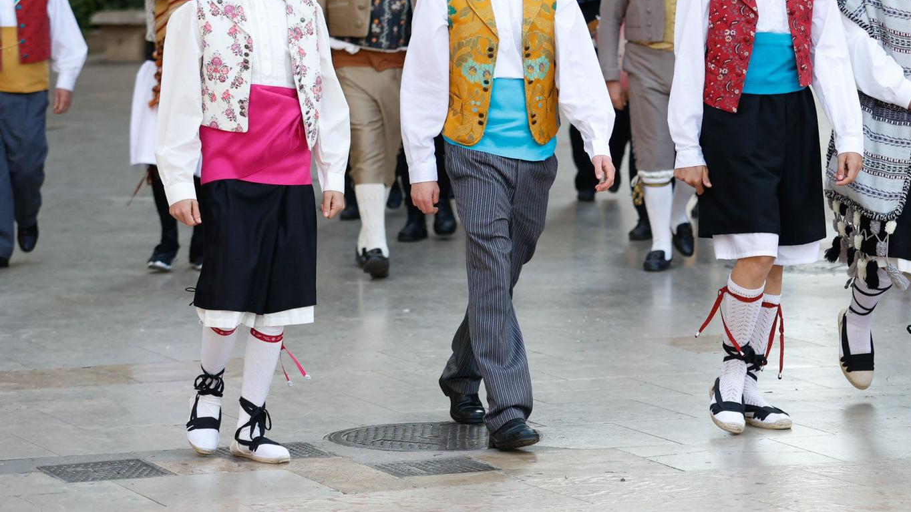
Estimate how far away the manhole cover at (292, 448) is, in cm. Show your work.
Edges: (215, 452), (331, 452)
Physical span ≈ 37.7 cm
Span in the image = 331 − 215 = 116 px
Focal length ≈ 3090 px
Distance = focal length × physical span / span in the image = 3090 × 37.7 / 116 = 1004.3 cm
